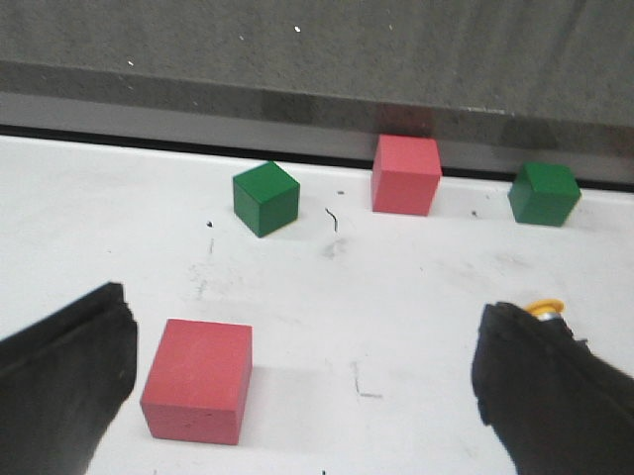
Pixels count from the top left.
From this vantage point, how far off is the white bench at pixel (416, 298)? 442 mm
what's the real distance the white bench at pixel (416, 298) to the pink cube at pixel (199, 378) 213 mm
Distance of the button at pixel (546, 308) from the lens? 406 mm
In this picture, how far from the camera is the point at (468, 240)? 498 mm
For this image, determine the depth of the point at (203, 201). 510 mm
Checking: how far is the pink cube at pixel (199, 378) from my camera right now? 310 mm
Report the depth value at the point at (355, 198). 531 mm
